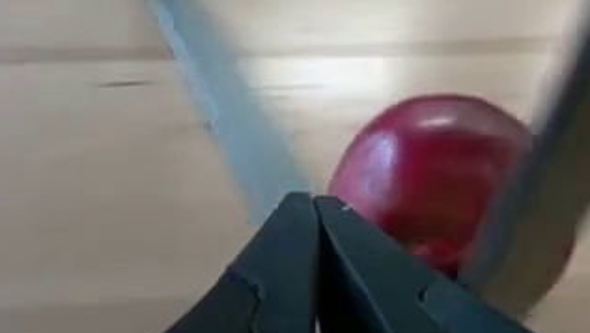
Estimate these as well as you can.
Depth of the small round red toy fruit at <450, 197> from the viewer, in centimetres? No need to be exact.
Approx. 11 cm.
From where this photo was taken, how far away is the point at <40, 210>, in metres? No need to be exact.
Approx. 0.15 m.
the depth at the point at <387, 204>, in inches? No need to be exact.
Approx. 5 in.
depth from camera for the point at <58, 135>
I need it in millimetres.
Approx. 163 mm.
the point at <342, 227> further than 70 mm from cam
Yes.
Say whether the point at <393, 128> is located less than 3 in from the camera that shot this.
No.
